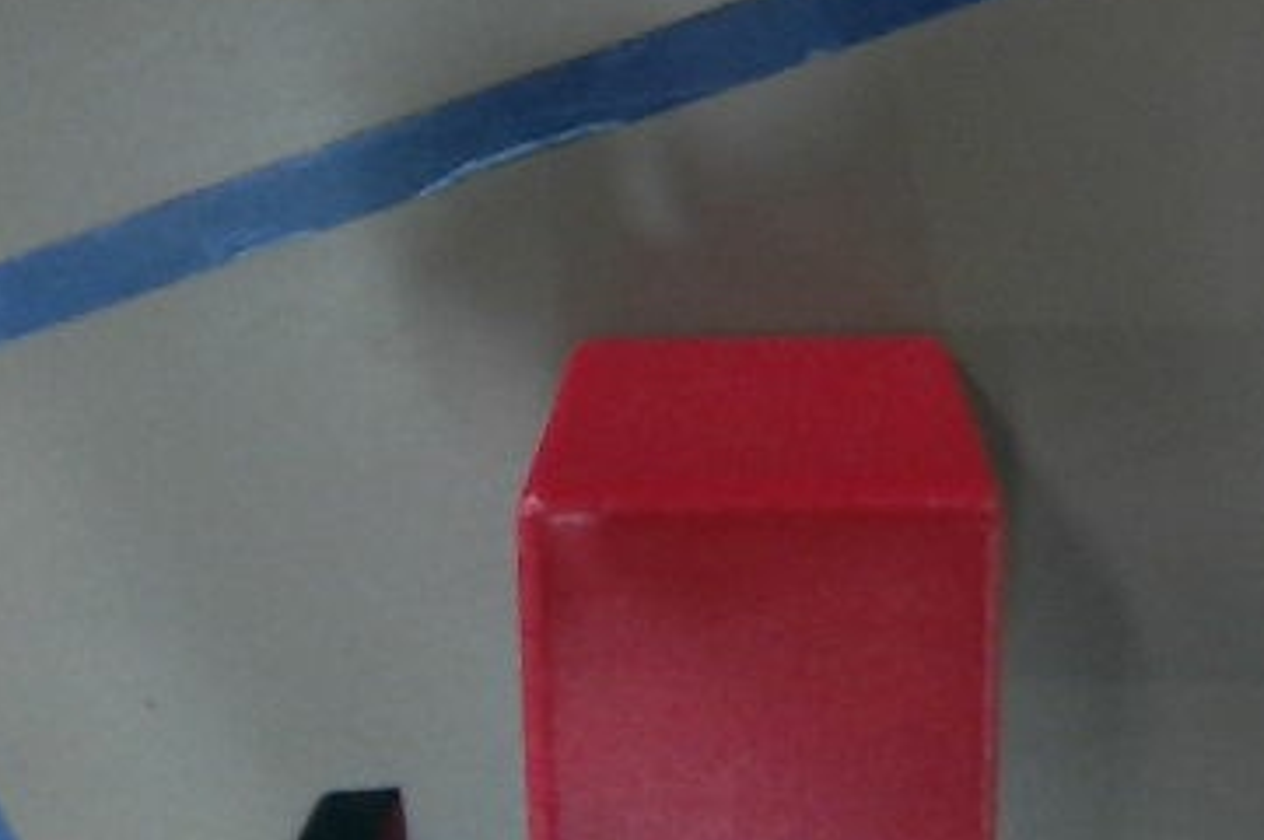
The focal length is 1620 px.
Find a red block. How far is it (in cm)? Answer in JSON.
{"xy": [761, 516], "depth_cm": 16.1}
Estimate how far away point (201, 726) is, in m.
0.221
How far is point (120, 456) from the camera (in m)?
0.210
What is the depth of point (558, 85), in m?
0.198
